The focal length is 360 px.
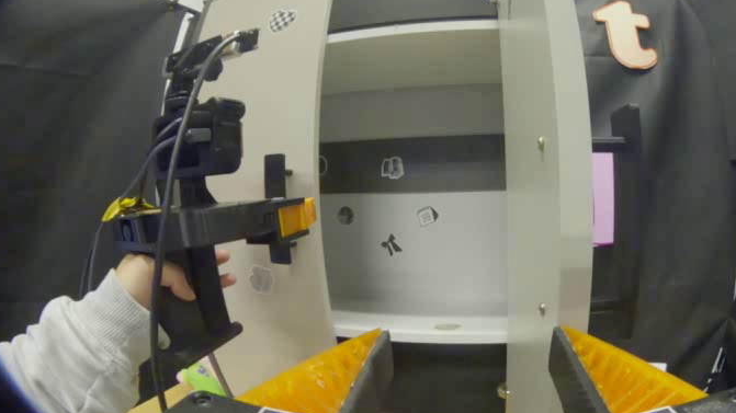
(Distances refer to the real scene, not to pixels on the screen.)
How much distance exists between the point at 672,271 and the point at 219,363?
116.2 centimetres

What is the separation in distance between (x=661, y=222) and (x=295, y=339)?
970 millimetres

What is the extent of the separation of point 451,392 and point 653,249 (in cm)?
73.0

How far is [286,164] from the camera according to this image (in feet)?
1.47

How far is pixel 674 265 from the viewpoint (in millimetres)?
711

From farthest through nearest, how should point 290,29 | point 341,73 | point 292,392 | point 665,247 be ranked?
point 665,247
point 341,73
point 290,29
point 292,392

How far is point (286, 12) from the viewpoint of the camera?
45.0 centimetres

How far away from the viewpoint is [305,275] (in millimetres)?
453

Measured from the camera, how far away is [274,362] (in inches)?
19.24

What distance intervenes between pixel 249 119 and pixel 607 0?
1.11 m

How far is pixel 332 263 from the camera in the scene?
782mm

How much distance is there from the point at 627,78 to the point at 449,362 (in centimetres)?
96.9

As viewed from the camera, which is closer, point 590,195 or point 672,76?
point 590,195

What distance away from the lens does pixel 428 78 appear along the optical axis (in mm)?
602

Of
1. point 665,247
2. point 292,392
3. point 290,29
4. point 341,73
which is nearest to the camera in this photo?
point 292,392

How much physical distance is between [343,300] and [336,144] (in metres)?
0.40

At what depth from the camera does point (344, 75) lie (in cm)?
58.7

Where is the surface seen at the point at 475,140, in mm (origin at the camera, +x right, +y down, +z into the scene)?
(212, -151, 668)

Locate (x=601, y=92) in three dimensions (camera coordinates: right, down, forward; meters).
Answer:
(0.631, -0.371, 0.768)

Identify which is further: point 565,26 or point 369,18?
point 369,18

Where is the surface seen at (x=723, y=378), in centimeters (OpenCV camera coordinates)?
(111.7, 71.6, 56.9)

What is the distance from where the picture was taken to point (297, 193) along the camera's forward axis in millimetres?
446

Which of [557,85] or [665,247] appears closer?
[557,85]
